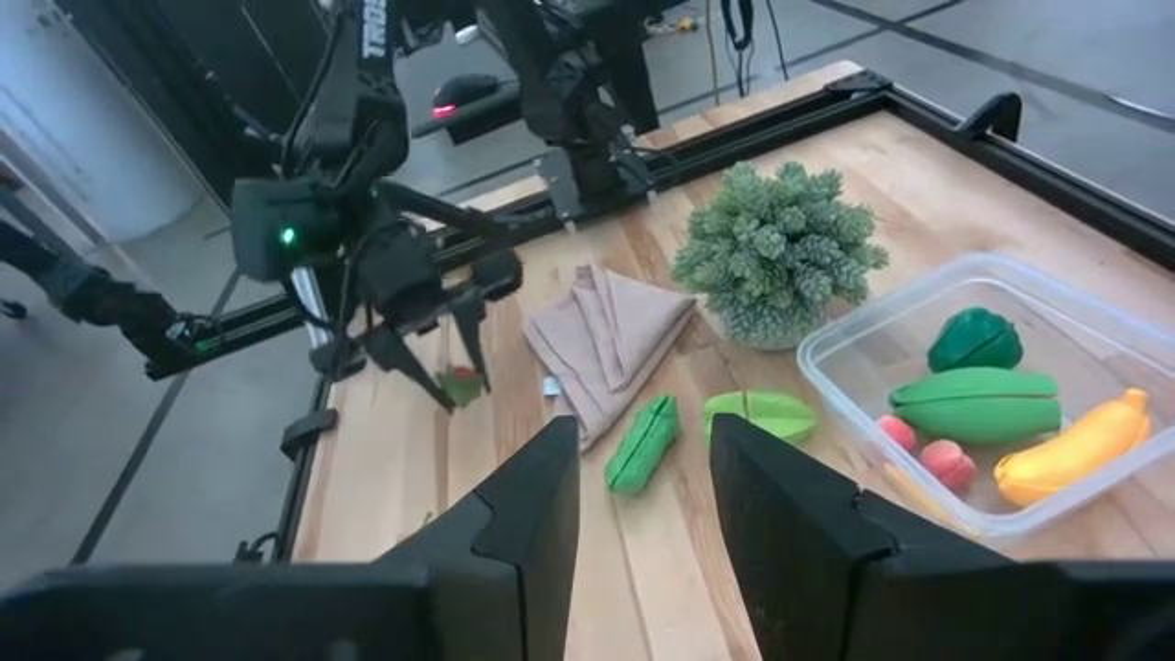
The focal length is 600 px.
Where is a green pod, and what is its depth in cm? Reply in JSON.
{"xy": [973, 404], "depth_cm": 36.4}
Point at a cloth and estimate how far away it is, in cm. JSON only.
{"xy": [601, 336], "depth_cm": 54.7}
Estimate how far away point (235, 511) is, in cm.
178.5
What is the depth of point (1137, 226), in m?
0.46
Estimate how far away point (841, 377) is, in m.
0.46
